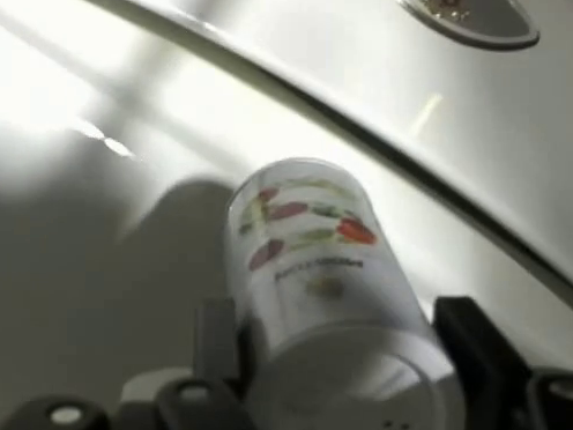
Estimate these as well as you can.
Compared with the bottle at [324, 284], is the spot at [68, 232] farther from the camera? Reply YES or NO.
YES
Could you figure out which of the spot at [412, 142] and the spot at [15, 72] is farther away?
the spot at [412, 142]
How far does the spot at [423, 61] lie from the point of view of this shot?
about 14.5in
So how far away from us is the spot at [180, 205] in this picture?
about 13.3in
